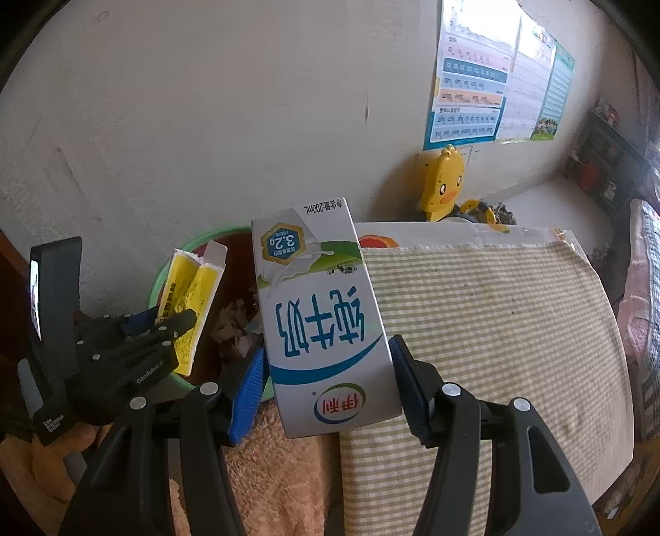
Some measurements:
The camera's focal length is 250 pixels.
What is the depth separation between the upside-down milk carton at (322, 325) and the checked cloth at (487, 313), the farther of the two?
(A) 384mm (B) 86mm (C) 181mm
C
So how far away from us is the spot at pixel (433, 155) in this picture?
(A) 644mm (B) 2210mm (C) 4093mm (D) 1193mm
A
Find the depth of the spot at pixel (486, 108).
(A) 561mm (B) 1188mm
A
